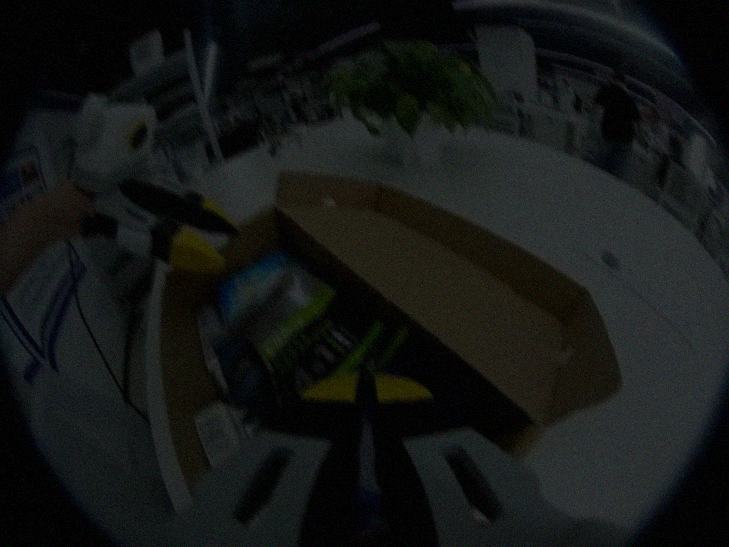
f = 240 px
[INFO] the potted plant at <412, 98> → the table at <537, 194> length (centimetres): 29
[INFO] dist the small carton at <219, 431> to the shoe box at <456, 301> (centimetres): 17
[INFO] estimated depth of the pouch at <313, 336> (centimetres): 15
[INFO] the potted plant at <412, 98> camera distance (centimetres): 34
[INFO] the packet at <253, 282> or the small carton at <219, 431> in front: small carton
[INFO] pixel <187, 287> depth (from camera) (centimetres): 22
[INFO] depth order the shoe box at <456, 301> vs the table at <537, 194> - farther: table
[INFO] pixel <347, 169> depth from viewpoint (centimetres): 55
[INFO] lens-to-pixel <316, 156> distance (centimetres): 71
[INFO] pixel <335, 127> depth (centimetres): 117
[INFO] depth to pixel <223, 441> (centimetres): 10
